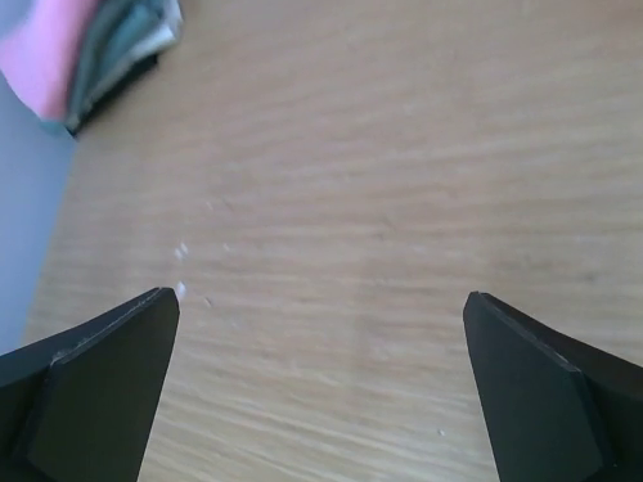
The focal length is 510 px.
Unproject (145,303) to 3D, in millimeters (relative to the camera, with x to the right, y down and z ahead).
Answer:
(-45, 16, 129)

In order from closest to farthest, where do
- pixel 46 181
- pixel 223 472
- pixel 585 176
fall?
pixel 585 176, pixel 223 472, pixel 46 181

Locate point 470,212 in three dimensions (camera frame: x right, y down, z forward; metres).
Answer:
(0.096, -0.018, 0.325)

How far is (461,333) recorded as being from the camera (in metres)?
0.308

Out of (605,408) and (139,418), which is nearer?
(605,408)

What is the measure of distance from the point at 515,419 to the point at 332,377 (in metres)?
0.255

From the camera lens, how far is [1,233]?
0.747 meters

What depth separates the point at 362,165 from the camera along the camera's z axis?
0.393 metres

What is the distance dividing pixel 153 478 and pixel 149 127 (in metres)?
0.400

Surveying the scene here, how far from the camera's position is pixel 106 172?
668 millimetres

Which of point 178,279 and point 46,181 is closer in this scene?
point 178,279

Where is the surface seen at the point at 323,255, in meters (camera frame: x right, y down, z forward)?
(0.002, 0.011, 0.393)

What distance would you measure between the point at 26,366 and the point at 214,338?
0.369m

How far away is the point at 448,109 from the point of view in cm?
35.7

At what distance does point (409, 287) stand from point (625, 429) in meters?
0.269

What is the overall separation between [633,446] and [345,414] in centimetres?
29.0

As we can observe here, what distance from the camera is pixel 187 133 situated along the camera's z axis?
1.862 ft

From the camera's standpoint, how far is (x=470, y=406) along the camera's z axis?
0.292 meters

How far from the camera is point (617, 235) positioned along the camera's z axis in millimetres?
267

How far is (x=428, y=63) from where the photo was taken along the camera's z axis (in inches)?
14.92

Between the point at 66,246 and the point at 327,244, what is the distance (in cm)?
45.5

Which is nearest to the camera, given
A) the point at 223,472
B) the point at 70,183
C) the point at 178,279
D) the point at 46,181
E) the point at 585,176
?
the point at 585,176

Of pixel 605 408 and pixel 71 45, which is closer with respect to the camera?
pixel 605 408
